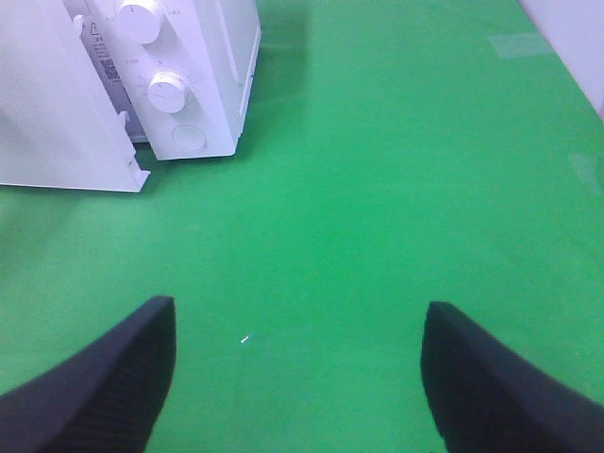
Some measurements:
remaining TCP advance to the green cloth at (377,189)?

About 0.366 m.

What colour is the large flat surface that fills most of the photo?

The large flat surface is green.

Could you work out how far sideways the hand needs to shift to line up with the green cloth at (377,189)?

Roughly 0.087 m right.

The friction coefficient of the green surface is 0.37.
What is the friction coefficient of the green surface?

It is 0.37.

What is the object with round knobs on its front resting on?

It is resting on the green surface.

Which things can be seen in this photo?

The photo shows a green surface, white block-like objects with round knobs at the top left, and two dark, blurry gripper tips at the bottom.

